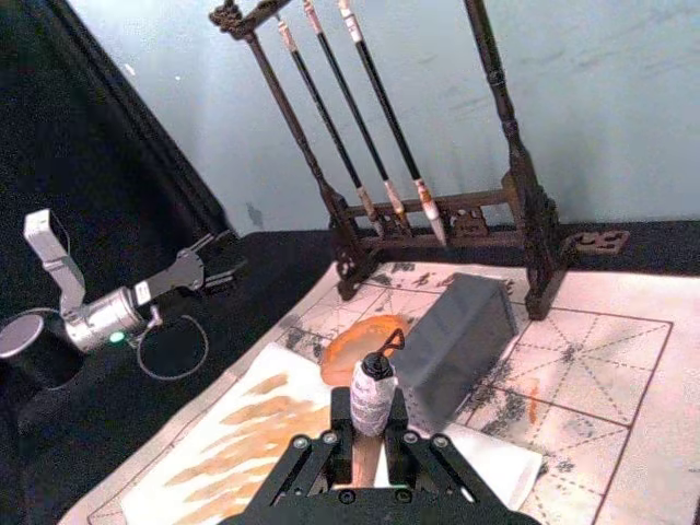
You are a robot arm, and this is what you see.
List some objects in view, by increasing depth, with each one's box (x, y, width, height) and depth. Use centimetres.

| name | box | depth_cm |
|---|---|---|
| gray rectangular block | [392, 273, 125, 160] | 32.8 |
| dark wooden brush rack | [210, 0, 386, 319] | 37.4 |
| orange dish | [320, 315, 89, 71] | 46.2 |

